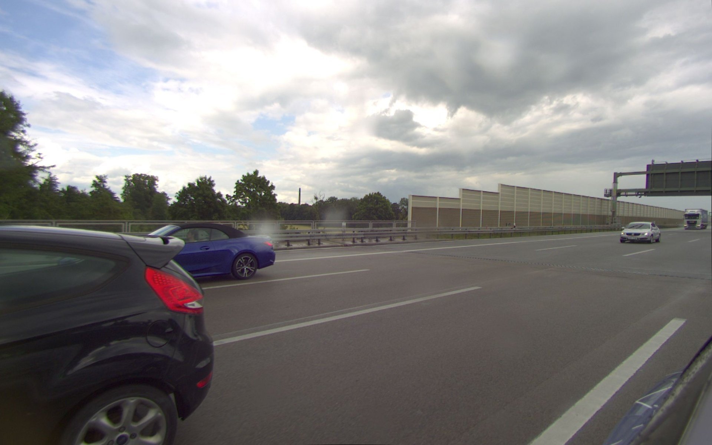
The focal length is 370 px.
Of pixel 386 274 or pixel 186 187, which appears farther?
pixel 186 187

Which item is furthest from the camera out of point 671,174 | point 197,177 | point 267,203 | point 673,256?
point 671,174

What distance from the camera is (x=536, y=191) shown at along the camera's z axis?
49.6m

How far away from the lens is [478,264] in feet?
40.0

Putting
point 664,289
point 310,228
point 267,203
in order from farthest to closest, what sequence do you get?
point 267,203 → point 310,228 → point 664,289

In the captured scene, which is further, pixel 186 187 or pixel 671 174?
pixel 671 174

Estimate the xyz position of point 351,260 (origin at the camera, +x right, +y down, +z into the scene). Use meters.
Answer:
(0.01, 1.43, 13.14)

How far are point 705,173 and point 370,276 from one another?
76092 mm

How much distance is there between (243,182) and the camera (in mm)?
52519

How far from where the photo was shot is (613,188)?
67239 mm

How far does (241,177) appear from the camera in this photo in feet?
177

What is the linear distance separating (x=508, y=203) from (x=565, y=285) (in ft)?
128

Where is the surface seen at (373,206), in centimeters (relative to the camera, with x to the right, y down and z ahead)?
(428, -220, 7150)

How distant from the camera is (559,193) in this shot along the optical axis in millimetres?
54419

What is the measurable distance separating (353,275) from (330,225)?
1334 centimetres

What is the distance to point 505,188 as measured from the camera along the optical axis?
144ft

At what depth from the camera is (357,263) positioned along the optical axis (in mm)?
12286

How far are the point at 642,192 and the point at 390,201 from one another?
4497cm

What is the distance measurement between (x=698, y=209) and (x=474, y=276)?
9214cm

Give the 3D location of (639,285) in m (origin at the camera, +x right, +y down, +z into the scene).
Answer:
(6.52, 1.46, 8.31)

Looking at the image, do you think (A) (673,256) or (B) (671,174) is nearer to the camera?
(A) (673,256)

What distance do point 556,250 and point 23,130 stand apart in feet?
126

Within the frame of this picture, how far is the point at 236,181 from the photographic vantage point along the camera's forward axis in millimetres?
52075
